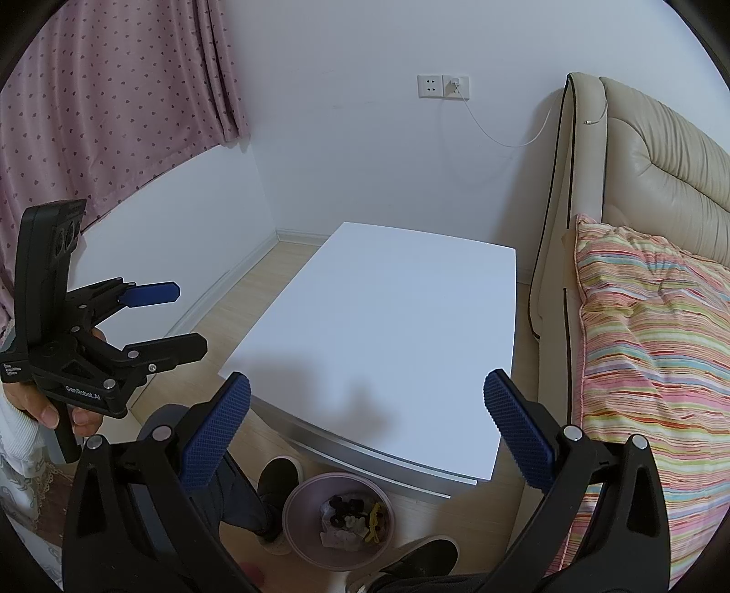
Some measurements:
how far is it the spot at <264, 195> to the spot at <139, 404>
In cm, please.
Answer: 118.0
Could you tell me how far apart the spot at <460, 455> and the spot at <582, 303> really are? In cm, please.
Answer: 47.2
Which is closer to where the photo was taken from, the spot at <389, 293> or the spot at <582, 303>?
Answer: spot at <389, 293>
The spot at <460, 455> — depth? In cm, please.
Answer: 23.1
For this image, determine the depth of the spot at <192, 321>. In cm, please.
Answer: 109.9
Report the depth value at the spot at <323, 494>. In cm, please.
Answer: 51.5
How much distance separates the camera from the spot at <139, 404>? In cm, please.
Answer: 81.8
